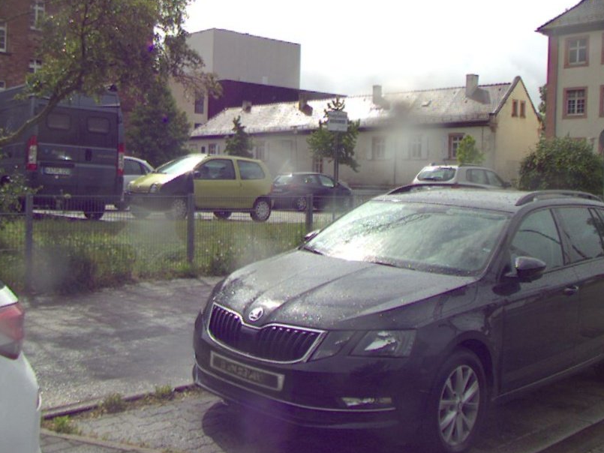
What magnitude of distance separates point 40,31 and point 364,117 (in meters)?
58.4

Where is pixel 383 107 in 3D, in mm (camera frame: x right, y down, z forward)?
(6761, -9857, 65767)

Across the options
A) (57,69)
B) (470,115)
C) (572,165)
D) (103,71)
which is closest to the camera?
(103,71)

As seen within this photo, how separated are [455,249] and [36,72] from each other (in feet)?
20.9

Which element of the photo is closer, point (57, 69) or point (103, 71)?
point (103, 71)

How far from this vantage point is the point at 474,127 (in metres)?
58.3

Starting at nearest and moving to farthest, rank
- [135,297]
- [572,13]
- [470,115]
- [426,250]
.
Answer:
[426,250] → [135,297] → [572,13] → [470,115]

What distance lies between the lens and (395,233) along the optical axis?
21.5 ft

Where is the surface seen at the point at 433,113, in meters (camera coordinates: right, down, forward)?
(10.13, -8.65, 61.36)

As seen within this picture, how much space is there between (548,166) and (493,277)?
74.9 feet

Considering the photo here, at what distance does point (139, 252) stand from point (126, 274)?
1383 mm

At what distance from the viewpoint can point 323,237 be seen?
18.8 ft

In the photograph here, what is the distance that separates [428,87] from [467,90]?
13.8 feet

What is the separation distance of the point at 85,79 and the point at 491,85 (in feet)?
177

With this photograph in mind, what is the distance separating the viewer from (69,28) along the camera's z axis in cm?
871

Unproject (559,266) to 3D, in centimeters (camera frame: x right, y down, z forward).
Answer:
(169, 25, 540)

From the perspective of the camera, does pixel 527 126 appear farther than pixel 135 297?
Yes

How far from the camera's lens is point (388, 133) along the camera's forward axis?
6359cm

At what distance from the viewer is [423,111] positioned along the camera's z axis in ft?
204

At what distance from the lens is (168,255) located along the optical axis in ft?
36.3

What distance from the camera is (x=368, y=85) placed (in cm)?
6793

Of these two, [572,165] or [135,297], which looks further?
[572,165]

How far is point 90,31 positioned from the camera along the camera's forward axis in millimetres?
9503
